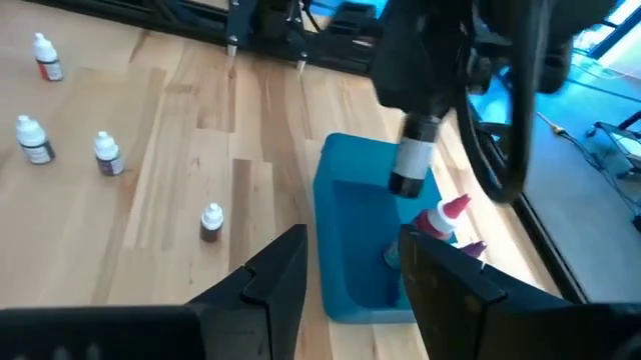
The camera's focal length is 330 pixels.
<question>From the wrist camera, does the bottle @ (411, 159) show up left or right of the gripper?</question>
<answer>Right</answer>
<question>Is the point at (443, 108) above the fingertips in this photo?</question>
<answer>Yes</answer>
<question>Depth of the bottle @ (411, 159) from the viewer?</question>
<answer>30.7 cm</answer>
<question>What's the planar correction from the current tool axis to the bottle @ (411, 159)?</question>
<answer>Right: 6.8 cm / down: 3.3 cm</answer>
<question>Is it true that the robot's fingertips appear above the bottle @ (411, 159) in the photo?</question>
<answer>No</answer>
